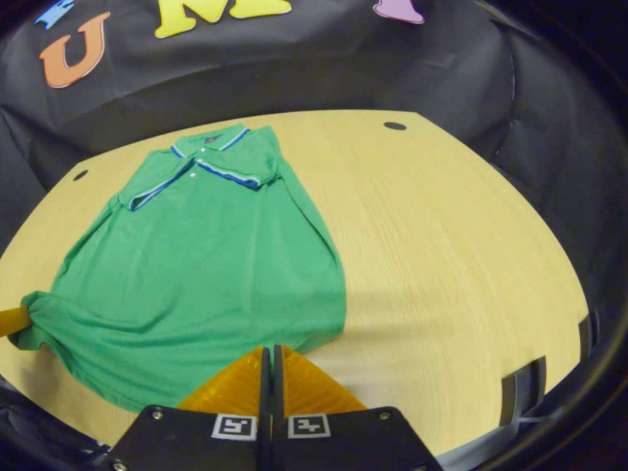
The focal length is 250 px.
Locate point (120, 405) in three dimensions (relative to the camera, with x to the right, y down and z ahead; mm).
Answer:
(-167, 180, 119)

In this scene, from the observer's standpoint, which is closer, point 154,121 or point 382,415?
point 382,415

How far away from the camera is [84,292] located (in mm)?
198

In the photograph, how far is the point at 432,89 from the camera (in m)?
0.54

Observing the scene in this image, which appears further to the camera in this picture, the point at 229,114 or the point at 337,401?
the point at 229,114

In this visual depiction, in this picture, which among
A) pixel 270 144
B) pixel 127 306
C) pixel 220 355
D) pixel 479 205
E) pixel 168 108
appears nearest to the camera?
pixel 220 355

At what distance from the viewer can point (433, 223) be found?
0.954ft

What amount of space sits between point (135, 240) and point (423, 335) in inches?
13.95

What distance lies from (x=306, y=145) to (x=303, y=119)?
169 millimetres

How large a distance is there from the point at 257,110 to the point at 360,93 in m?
0.29

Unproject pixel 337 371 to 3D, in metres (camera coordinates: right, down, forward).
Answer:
(0.024, 0.122, 0.171)

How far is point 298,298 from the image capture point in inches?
8.54

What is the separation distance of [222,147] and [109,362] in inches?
17.72

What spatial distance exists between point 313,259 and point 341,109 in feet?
1.85

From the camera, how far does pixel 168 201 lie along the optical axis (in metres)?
0.32

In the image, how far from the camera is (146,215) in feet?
0.99

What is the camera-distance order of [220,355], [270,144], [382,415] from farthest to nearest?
[270,144] → [220,355] → [382,415]

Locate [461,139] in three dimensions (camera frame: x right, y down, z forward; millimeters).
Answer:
(507, -357, 661)

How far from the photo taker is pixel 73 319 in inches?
6.48

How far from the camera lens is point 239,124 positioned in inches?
19.94

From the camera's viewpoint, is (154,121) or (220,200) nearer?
(220,200)

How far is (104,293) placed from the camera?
20.2 centimetres

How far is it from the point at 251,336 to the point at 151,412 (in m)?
0.14
